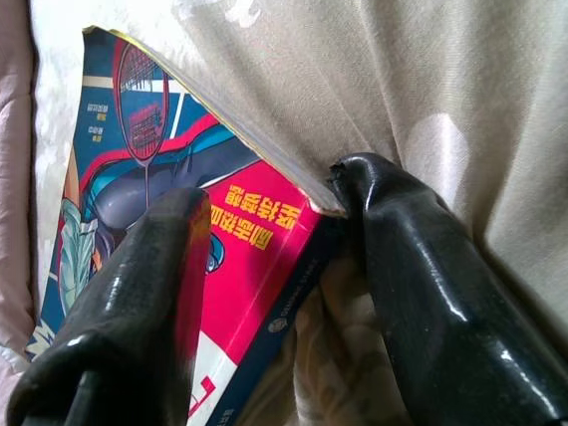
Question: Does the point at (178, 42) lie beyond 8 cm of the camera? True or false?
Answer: true

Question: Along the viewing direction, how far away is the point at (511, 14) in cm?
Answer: 6.7 cm

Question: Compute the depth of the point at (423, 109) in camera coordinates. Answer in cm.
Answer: 8.3 cm

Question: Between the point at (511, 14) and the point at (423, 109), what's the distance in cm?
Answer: 2.3 cm

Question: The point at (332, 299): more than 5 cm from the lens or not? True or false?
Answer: true

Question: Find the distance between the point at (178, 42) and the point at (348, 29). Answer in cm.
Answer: 8.0 cm

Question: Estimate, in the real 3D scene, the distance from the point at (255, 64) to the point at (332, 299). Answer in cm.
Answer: 7.3 cm

